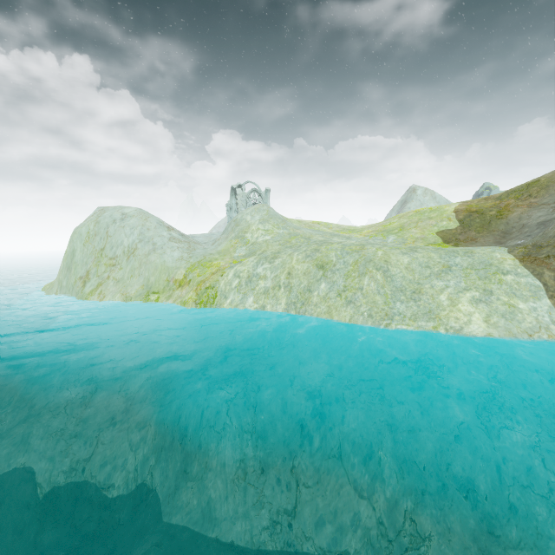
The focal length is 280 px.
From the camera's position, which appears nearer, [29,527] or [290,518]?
[290,518]

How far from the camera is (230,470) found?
11.0 m

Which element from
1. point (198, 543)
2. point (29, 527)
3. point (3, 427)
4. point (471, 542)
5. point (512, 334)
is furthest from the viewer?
point (3, 427)

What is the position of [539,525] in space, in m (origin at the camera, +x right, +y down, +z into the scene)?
(7.29, 6.90, 7.71)

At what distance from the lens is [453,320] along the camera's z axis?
12.7 meters

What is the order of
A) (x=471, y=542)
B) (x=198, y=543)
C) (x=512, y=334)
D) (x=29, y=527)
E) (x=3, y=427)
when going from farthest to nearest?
1. (x=3, y=427)
2. (x=29, y=527)
3. (x=512, y=334)
4. (x=198, y=543)
5. (x=471, y=542)

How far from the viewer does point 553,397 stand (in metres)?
9.62

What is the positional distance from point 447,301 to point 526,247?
6.13 m

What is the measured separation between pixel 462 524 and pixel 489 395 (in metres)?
4.13

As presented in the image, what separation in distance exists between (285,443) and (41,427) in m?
13.5

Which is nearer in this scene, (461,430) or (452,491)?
(452,491)

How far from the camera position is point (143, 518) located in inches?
472

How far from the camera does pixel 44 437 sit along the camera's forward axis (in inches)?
567

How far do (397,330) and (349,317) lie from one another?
8.16ft

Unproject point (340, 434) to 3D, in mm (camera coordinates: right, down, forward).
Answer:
(2444, 6086, 10789)

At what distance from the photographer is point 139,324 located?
1988 cm

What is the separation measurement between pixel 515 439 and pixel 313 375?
7.16 meters

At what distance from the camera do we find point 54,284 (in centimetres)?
2800

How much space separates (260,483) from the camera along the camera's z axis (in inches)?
424

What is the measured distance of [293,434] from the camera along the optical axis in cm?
1135

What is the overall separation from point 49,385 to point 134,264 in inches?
416

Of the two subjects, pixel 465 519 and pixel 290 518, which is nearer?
pixel 465 519

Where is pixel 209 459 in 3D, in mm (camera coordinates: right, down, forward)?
(-2838, 7575, 11570)
